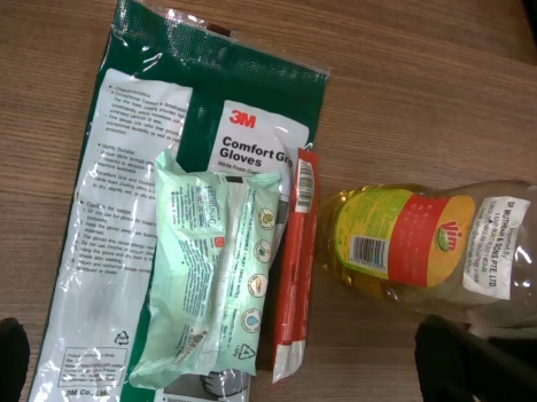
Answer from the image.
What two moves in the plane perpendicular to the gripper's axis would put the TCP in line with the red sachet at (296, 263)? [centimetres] Aligning the claw with the red sachet at (296, 263) in the gripper's frame takes 4.6 cm to the right and 6.1 cm down.
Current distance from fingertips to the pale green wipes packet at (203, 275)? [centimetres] Approximately 9.6 cm.
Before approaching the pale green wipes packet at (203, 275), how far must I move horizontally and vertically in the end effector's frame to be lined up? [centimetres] Move the gripper 0.9 cm to the left and 4.3 cm down.
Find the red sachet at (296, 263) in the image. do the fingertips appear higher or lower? The fingertips are lower in the image.
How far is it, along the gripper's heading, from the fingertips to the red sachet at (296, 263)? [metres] Something like 0.122 m.
